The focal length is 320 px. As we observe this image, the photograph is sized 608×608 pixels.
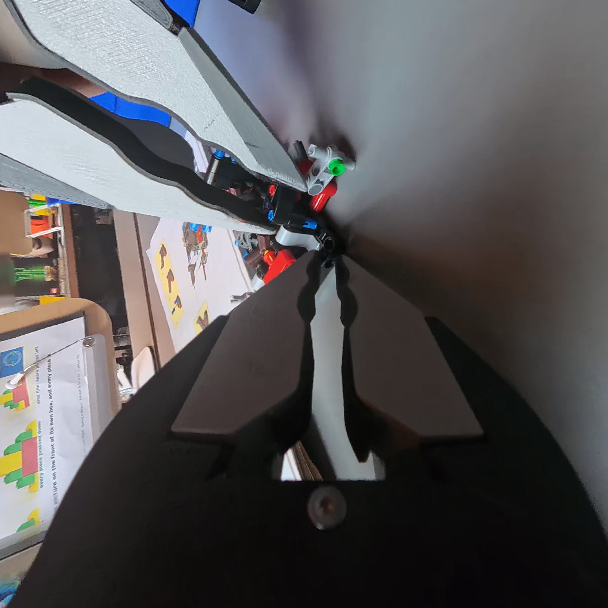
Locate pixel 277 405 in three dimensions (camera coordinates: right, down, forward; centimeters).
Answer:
(-0.5, 2.2, 7.2)

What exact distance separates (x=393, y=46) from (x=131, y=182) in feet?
0.379

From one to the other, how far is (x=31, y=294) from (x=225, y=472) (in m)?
2.070

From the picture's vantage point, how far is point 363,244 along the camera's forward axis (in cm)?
14.1

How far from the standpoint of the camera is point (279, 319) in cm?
9.5

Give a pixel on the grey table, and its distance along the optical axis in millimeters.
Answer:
(524, 114), 86 millimeters

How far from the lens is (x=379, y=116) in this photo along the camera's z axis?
0.417 ft

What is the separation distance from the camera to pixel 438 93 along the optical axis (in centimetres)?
10.6

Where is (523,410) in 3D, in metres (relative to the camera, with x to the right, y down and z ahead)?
(0.048, 0.023, 0.066)

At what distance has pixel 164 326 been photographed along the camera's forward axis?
0.418 metres

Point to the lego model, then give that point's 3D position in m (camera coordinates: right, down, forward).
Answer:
[295, 220], at (-0.003, -0.039, 0.144)

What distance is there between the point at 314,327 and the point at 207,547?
12.8 cm

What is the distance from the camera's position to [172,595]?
0.148 feet

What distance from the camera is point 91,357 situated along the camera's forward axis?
391mm

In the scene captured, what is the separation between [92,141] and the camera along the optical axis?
112 millimetres

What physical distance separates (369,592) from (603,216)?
0.097 m

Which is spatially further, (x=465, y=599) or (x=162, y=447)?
(x=162, y=447)
